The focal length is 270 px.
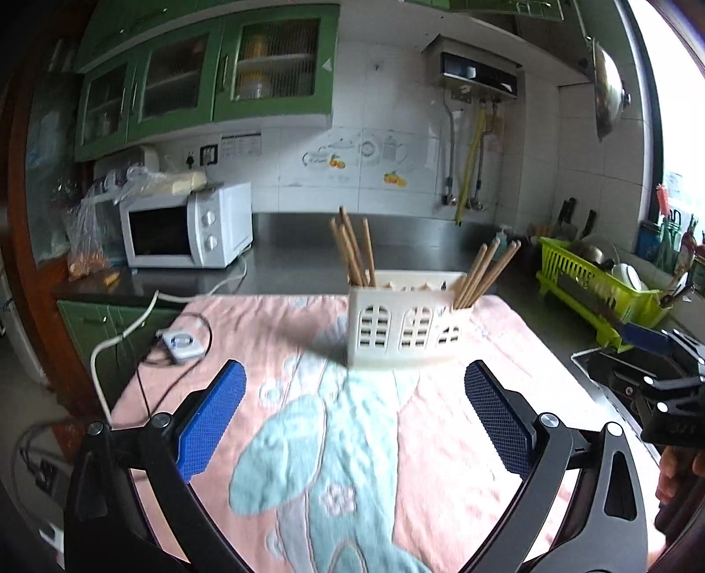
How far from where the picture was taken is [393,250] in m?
1.084

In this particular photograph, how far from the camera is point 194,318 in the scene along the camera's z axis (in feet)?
1.650

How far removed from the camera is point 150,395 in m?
0.299

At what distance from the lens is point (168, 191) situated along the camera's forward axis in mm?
687

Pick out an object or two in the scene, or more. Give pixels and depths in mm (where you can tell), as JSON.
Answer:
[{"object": "white microwave", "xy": [190, 227], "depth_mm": 694}, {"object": "green dish rack", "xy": [595, 287]}, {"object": "white utensil holder", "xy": [408, 329], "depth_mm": 389}]

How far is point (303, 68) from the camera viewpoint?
2.071ft

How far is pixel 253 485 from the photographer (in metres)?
0.221

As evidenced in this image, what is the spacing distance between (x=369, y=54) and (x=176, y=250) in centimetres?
105.6

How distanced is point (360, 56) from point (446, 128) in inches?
18.94

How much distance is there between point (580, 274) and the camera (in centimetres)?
58.1

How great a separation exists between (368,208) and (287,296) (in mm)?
632

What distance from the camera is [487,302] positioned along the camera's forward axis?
0.645 m

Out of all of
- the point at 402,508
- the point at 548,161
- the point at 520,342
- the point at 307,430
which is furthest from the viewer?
the point at 548,161

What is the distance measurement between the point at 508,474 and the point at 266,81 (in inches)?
45.16

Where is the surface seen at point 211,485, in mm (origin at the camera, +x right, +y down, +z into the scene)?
(-159, 221, 207)

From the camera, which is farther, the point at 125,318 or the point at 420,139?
the point at 420,139

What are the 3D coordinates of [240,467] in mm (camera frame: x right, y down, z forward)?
(-131, 209, 238)

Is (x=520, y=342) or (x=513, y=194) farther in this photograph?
(x=513, y=194)
